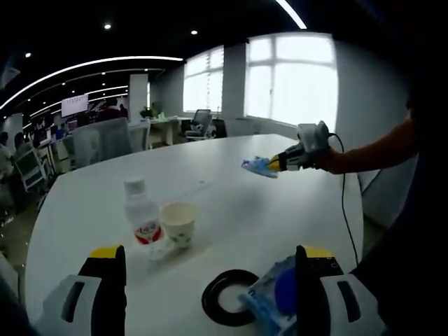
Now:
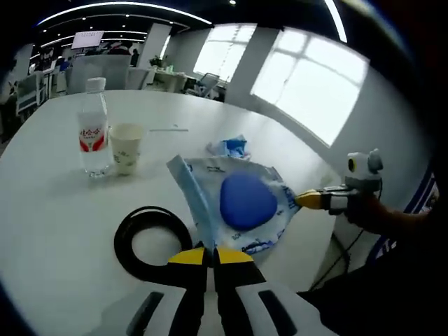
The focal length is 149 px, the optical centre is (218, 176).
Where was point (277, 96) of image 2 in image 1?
[268, 109]
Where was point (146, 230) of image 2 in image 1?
[227, 288]
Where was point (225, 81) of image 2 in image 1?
[217, 112]
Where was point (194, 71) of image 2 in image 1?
[184, 110]
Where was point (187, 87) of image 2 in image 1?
[184, 129]
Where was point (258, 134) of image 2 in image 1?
hidden
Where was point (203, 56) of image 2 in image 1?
[187, 94]
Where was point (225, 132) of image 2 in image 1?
[247, 174]
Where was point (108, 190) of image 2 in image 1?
[176, 267]
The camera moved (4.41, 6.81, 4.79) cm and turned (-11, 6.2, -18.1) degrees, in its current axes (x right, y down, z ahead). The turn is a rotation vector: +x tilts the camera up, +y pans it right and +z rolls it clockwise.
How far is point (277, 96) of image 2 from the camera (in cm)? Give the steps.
In image 1: (268, 109)
Lens distortion: too large to triangulate
Depth ≈ 220.0 cm
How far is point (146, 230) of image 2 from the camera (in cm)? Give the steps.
In image 1: (227, 288)
Lens distortion: too large to triangulate
Depth ≈ 19.6 cm
